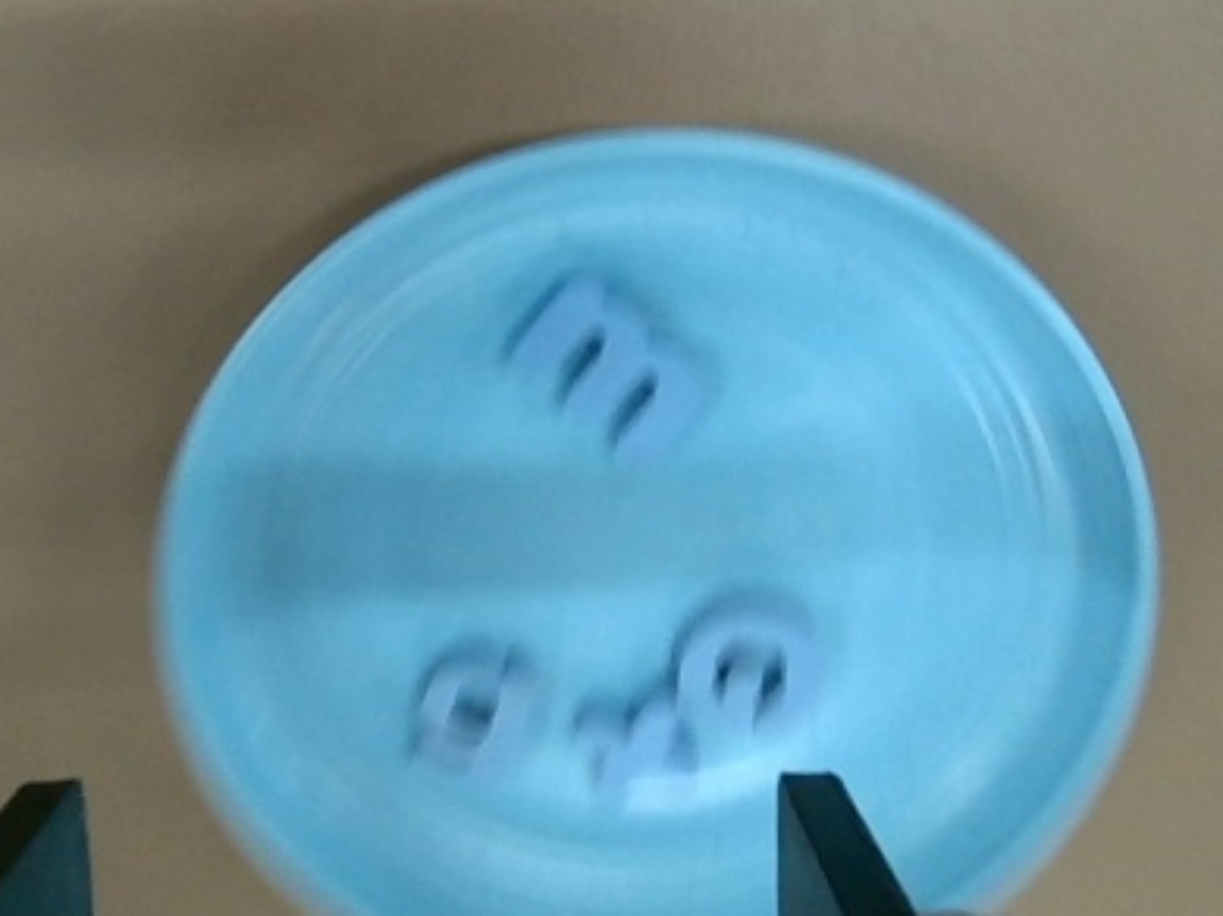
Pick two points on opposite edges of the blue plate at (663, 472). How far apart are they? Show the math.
Actual size ≈ 19.6 cm
Edges: (208, 791), (1094, 354)
Size in pixels = √((1094 - 208)² + (791 - 354)²) = 988 px
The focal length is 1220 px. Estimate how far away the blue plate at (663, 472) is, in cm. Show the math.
Depth = focal length · actual size / size in pixels = 1220 · 19.6 / 988 = 24.2 cm
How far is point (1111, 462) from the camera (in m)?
0.23
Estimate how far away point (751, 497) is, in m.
0.25
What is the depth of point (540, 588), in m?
0.26
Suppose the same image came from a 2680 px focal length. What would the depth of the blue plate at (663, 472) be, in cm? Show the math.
Depth = focal length · actual size / size in pixels = 2680 · 19.6 / 988 = 53.2 cm
